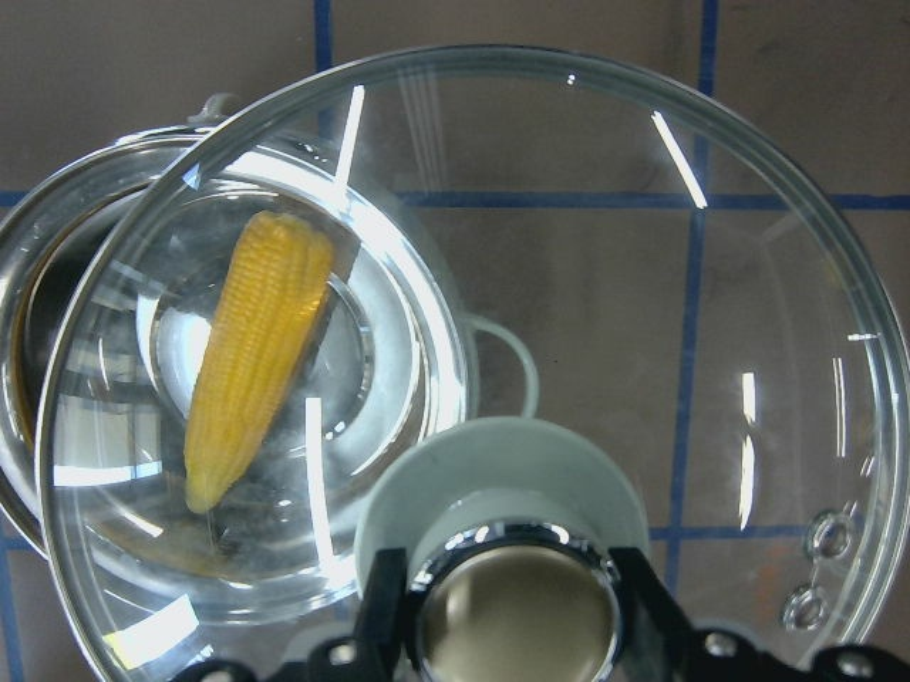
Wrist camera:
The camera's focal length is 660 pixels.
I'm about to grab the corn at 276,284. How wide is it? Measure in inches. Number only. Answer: 1.8
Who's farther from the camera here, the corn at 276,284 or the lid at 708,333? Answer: lid
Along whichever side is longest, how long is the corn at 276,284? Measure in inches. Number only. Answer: 6.2
